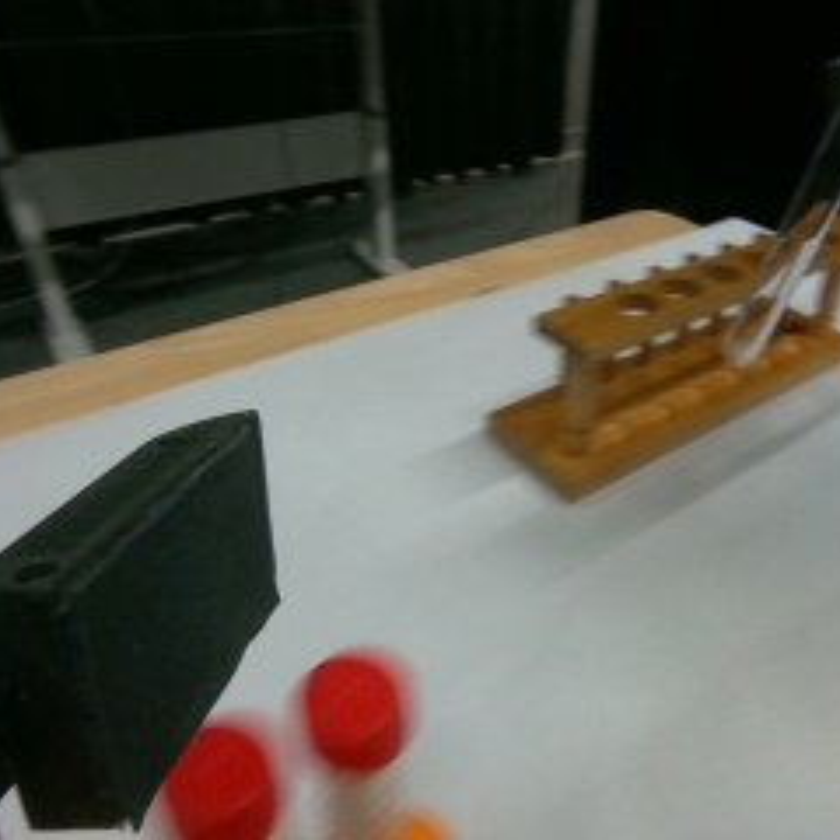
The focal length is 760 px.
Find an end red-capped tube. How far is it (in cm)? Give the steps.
Location: (355, 680)
Edge pixels: (355, 652), (355, 771)
Size in the image = 771 - 652 = 119 px
True size ~ 2.1 cm
Distance from the camera = focal length * true size / size in the image = 760 * 2.1 / 119 = 13.4 cm
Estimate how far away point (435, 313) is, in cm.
50.6
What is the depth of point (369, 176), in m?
1.818
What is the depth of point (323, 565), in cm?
31.9
